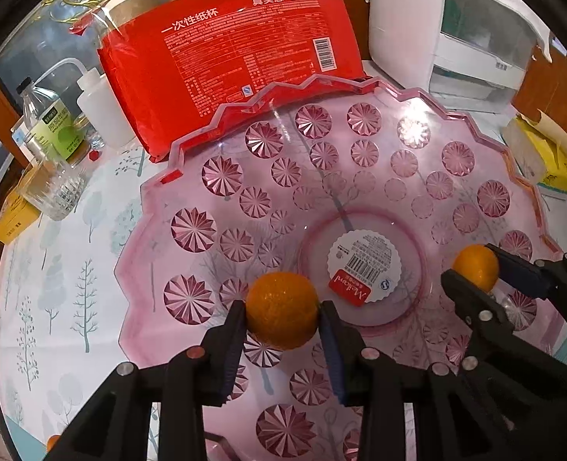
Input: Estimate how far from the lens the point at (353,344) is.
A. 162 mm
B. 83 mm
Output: B
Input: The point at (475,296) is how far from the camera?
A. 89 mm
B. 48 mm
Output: A
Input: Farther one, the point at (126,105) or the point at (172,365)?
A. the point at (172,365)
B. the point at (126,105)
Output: B
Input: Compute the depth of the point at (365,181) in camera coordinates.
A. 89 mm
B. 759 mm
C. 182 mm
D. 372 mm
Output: C
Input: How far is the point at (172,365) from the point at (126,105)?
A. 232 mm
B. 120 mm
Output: A
